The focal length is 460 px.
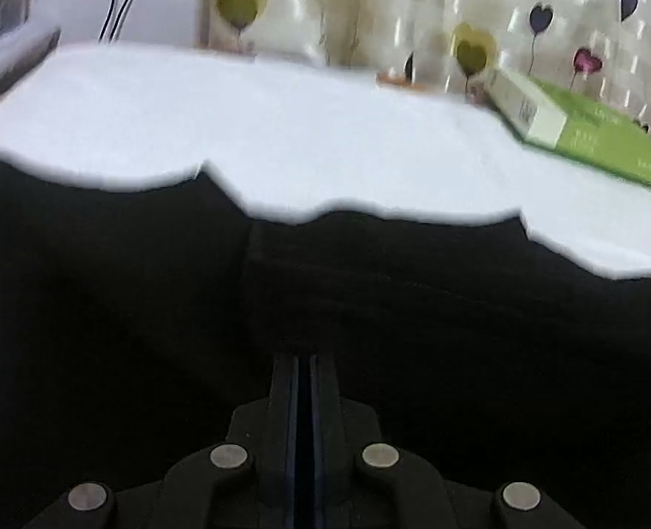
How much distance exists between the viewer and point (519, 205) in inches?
12.77

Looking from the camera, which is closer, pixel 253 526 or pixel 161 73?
pixel 253 526

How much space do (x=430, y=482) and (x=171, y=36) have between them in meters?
0.61

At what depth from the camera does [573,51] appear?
53.0 cm

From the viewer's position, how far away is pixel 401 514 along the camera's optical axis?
0.214 feet

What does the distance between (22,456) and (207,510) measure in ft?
0.29

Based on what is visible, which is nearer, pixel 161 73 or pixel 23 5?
pixel 161 73

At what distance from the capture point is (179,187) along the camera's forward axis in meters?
0.23

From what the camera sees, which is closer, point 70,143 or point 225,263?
point 225,263

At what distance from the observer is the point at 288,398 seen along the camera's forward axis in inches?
4.01

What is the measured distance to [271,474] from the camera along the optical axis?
7.6 cm

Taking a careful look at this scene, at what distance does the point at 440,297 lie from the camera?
8.18 inches

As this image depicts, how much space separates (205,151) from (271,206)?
0.221ft

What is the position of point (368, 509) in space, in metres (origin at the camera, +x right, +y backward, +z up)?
(0.008, -0.071, -0.043)

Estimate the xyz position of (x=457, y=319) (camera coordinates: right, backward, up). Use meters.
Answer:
(0.060, -0.201, -0.025)

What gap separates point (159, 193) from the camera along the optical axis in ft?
0.72

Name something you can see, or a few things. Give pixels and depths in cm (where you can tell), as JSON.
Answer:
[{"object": "white-covered table", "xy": [250, 107], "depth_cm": 33.6}, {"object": "black pants", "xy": [131, 330]}, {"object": "green book", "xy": [583, 126], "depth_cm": 40.4}]

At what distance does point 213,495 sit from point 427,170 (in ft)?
0.96
